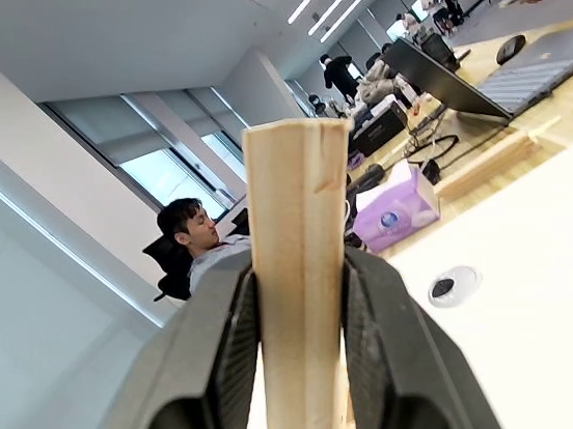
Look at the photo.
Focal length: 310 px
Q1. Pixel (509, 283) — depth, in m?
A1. 0.266 m

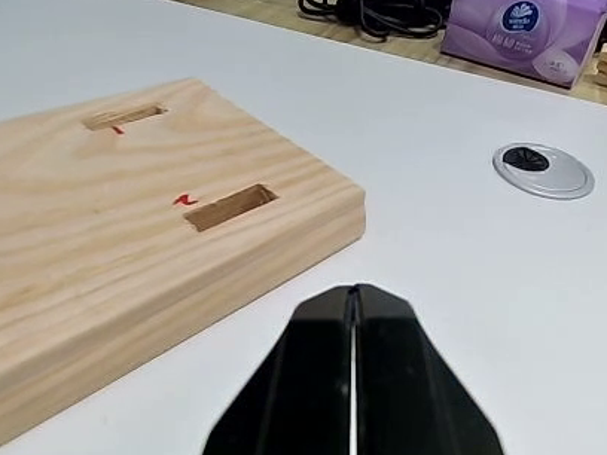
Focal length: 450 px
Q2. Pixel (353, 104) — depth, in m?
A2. 0.308 m

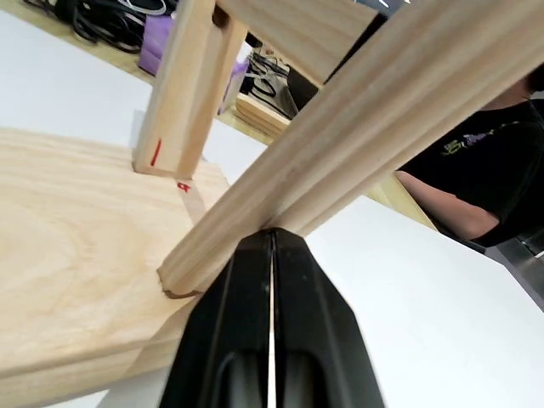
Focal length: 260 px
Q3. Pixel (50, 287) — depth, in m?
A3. 0.090 m

